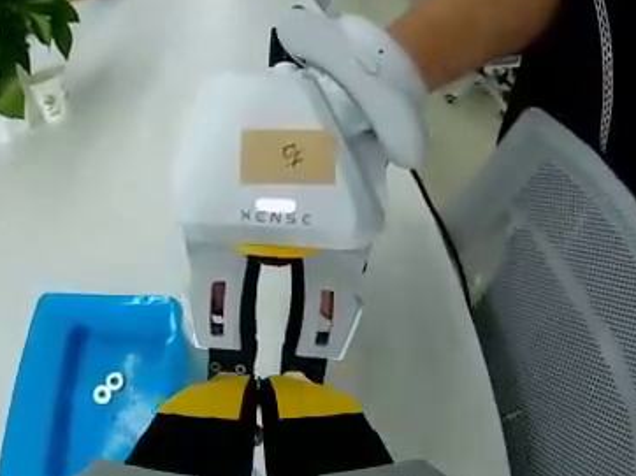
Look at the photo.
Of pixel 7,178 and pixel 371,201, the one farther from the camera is pixel 7,178.
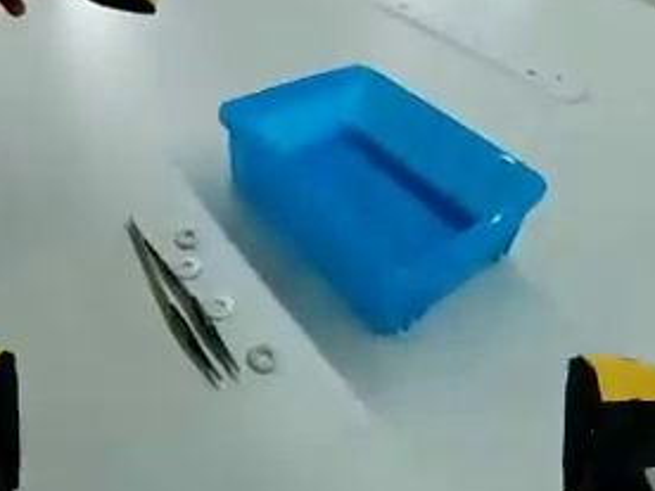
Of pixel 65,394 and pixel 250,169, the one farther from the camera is pixel 250,169.
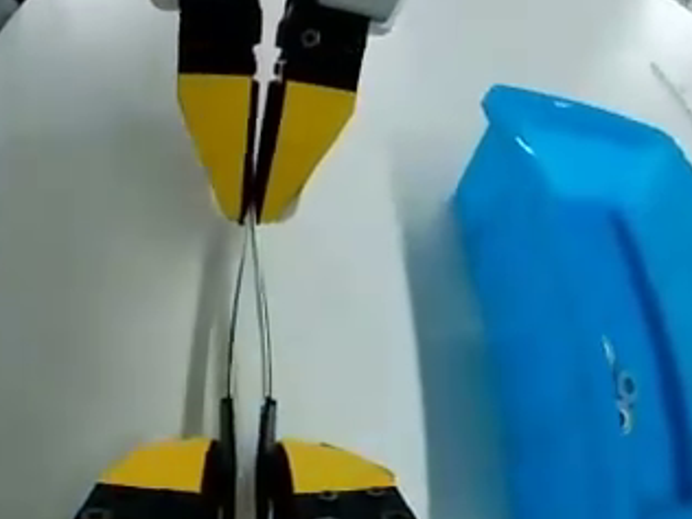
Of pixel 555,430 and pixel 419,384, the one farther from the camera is pixel 419,384.
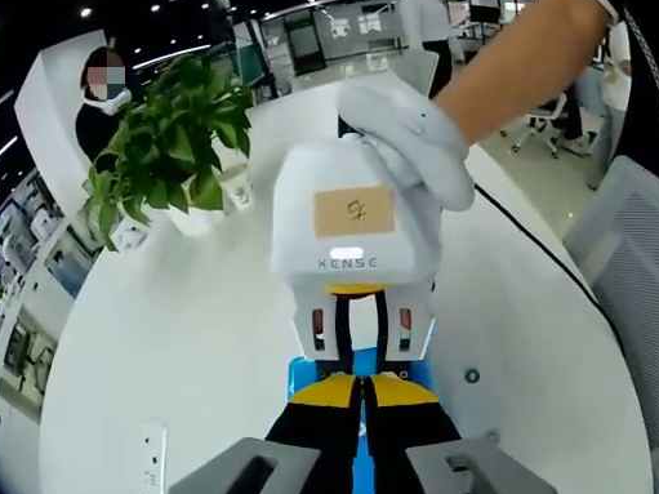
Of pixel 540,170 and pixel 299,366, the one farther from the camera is pixel 540,170.
